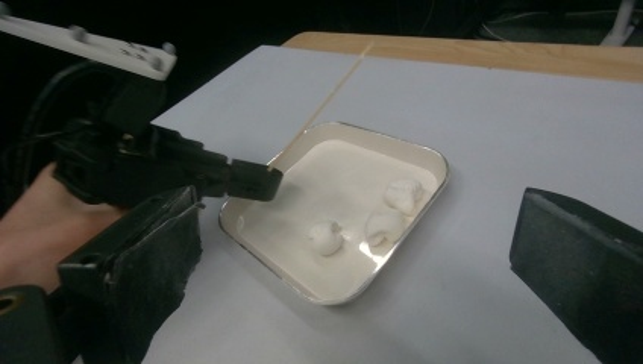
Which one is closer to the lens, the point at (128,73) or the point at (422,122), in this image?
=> point at (128,73)
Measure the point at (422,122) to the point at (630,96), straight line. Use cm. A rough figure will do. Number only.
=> 16
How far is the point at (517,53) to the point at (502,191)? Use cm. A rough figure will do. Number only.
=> 24
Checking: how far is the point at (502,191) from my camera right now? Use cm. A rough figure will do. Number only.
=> 24
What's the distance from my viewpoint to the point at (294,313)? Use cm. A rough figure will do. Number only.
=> 22
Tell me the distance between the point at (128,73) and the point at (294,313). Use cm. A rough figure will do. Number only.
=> 17
